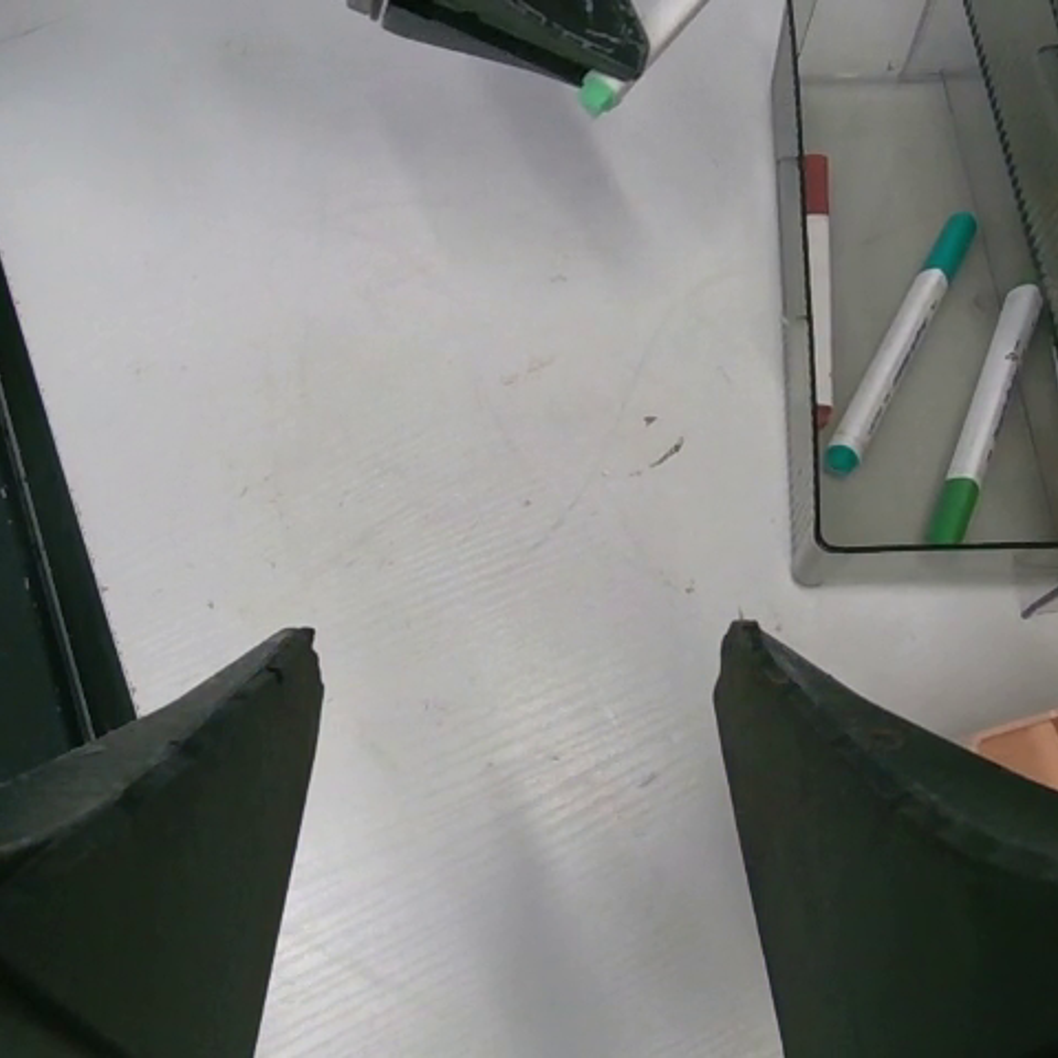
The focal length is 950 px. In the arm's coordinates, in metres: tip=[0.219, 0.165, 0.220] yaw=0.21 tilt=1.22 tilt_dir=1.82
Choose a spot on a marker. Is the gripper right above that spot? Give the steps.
Marker: pixel (878, 386)
Going straight down, the gripper lands at: (583, 778)
Error right in the picture ≈ 0.119 m
Error up in the picture ≈ 0.147 m
Picture right, in the arm's axes = (cos(yaw), sin(yaw)) = (cos(0.21), sin(0.21)) = (0.978, 0.208)
Picture up, in the arm's axes = (-sin(yaw), cos(yaw)) = (-0.208, 0.978)
Move = error right × picture right + error up × picture up = 0.119 × (0.978, 0.208) + 0.147 × (-0.208, 0.978) = (0.086, 0.169) m
Target = tip + move = (0.219, 0.165) + (0.086, 0.169) = (0.305, 0.334) m
Distance to move = √(0.086² + 0.169²) = 0.190 m
Lined up (within 0.02 m)? 0.190 ≥ 0.02, so no
